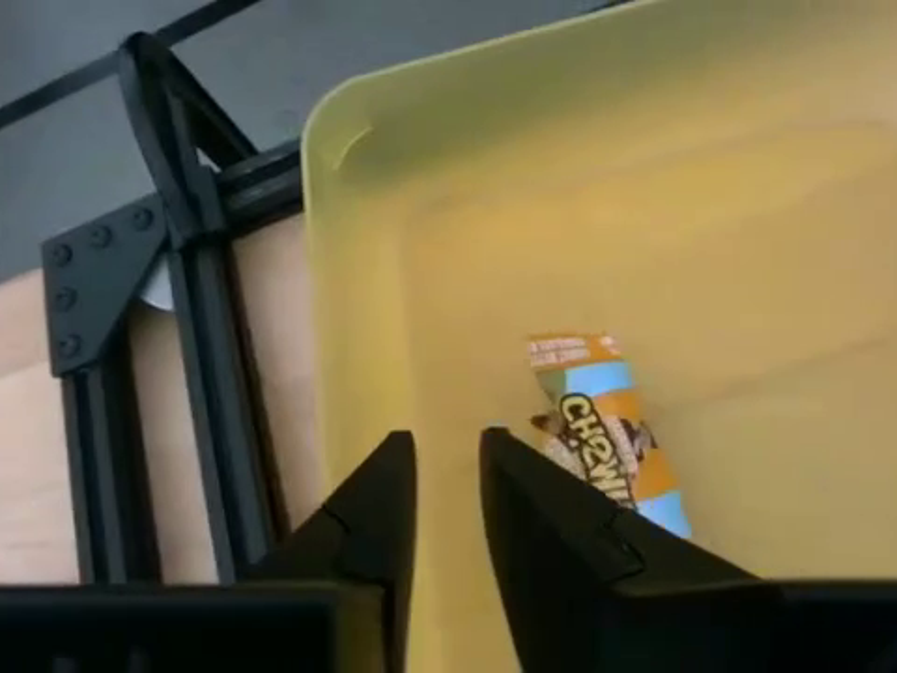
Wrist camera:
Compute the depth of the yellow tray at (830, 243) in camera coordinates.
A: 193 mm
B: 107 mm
A
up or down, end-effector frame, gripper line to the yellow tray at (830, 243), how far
Up by 19 mm.
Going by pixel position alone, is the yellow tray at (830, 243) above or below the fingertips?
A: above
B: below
A
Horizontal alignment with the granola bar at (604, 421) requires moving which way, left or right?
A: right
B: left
A
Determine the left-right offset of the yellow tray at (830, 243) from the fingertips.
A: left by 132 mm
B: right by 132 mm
B
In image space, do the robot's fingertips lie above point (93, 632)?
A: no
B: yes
B
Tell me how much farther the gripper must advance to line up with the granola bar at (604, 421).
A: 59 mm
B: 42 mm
A
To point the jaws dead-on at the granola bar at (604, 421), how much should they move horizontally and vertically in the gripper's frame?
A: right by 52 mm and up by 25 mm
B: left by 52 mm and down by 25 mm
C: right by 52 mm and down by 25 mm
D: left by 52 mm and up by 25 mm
C
